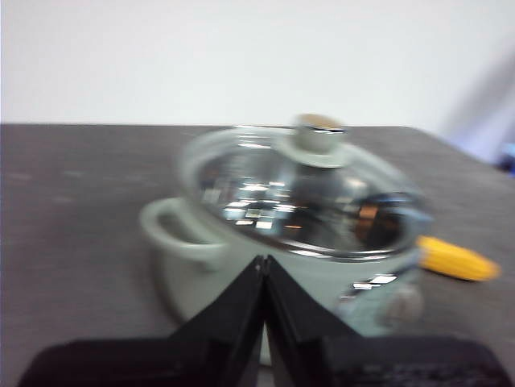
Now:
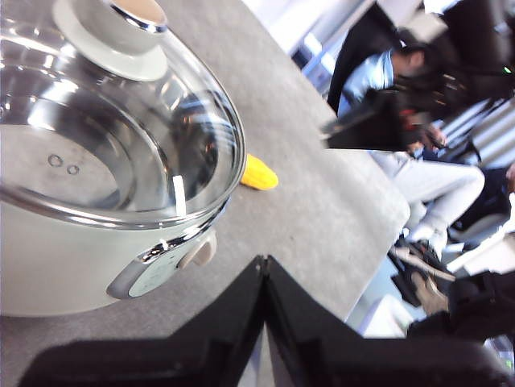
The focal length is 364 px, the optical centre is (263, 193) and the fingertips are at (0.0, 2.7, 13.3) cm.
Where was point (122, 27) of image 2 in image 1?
[315, 137]
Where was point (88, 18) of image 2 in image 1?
[299, 140]
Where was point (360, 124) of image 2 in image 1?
out of view
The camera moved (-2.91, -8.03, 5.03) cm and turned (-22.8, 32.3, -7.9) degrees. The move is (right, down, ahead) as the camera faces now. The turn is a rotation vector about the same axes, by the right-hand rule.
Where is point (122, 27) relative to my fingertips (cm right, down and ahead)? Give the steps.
Match in image 1: (315, 137)
Lens distortion: small
Without the rotation = (315, 137) rotated by (22.8, -32.3, 7.9) degrees = (110, -54)
Shift in y = -54 - 27 = -81 px
Pixels from centre = -54 - 193 = -247 px
Depth = (focal length * move down - pixels from centre * move ahead) / shift = (364 * (-8.03) - (-247) * 5.03) / (-81) = (-2922.92 - (-1242.41)) / (-81) = -1680.51 / (-81) = 20.7 cm
Right of the camera = (x - centre x) * depth / focal length = (122 - 263) * 20.7 / 364 = -8.0 cm
Down from the camera = (y - centre y) * depth / focal length = (27 - 193) * 20.7 / 364 = -9.4 cm
Offset = (right, down, depth) - fingertips = (-8.0, -9.4, 20.7) - (0.0, 2.7, 13.3) = (-8.0, -12.1, 7.4) cm
Between the fingers? no
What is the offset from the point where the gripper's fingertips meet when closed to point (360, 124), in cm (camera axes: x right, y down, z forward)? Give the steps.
Match in image 1: out of view, so can't triangulate
Depth ≈ 36.1 cm
Right of the camera = (x - centre x) * depth / focal length = (360 - 263) * 36.1 / 364 = 9.6 cm
Down from the camera = (y - centre y) * depth / focal length = (124 - 193) * 36.1 / 364 = -6.8 cm
Offset = (right, down, depth) - fingertips = (9.6, -6.8, 36.1) - (0.0, 2.7, 13.3) = (9.6, -9.5, 22.8) cm
Between the fingers? no
